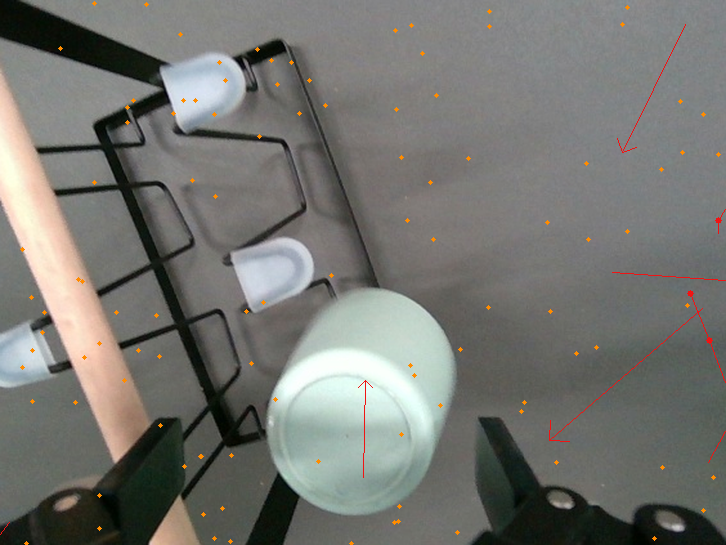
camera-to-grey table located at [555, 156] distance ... 29.6 centimeters.
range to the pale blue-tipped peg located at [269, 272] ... 16.0 centimeters.
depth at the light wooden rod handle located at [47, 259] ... 14.1 centimeters.
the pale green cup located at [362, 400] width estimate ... 5.6 centimeters.
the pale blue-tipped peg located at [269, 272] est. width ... 2.5 centimeters.
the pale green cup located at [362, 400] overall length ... 9.2 centimeters.
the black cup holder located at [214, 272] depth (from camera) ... 32.4 centimeters.
